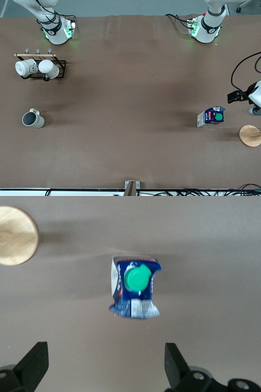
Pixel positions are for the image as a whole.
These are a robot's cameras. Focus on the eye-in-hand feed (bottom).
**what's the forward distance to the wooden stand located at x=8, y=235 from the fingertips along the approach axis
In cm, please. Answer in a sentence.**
The along-axis distance from the fingertips to the wooden stand located at x=8, y=235 works out to 25.7 centimeters.

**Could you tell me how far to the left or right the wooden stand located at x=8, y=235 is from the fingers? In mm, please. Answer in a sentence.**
The arm's lateral step to align the jaws with the wooden stand located at x=8, y=235 is 218 millimeters to the left.

